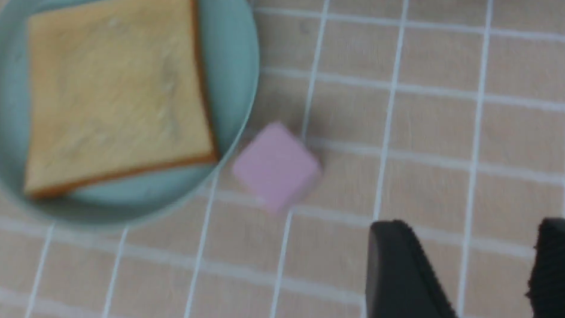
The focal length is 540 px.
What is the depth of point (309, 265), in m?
0.304
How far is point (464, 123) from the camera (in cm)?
30.9
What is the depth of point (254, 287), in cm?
30.6
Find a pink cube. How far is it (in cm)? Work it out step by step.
Position in the image: (278, 170)
Edge pixels: (251, 143), (302, 195)
Size in the image = √((302 − 251)² + (195 − 143)²) = 73 px
Physical size ≈ 3.9 cm
Distance = focal length × physical size ÷ size in the image = 540 × 3.9 ÷ 73 = 28.8 cm
